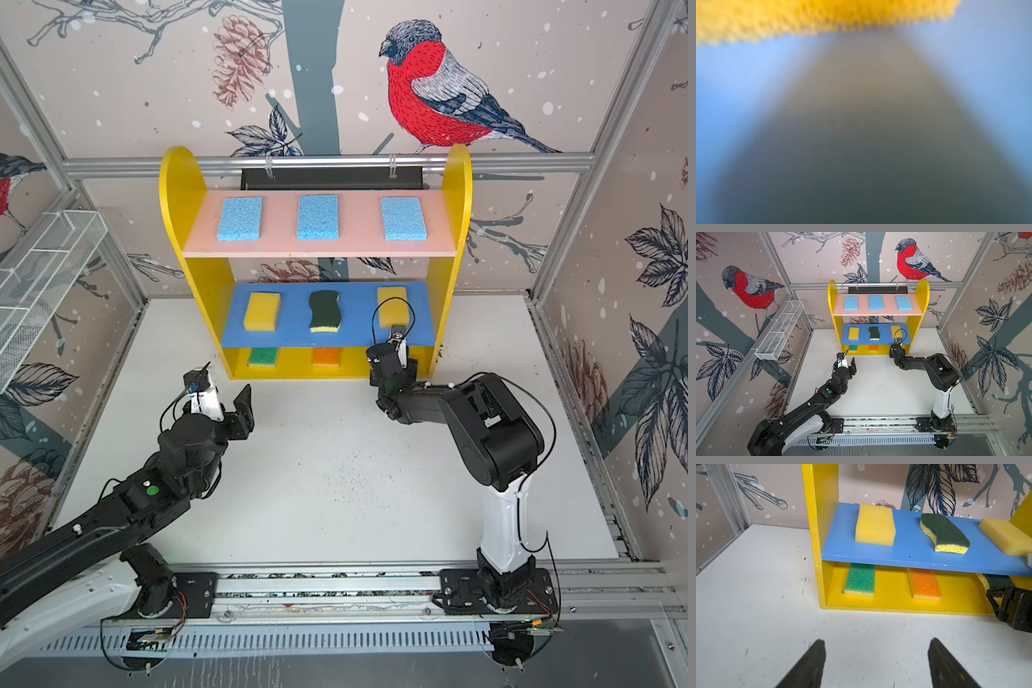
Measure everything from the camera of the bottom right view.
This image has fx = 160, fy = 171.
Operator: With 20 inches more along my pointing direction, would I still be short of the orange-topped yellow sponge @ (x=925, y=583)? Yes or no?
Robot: No.
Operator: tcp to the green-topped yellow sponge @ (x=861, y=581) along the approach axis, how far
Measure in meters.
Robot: 0.240 meters.
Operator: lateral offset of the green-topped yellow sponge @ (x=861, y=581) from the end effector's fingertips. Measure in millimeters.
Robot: 29 millimeters left.
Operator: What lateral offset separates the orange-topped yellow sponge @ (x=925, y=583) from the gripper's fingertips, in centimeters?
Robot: 12.7 centimeters right.
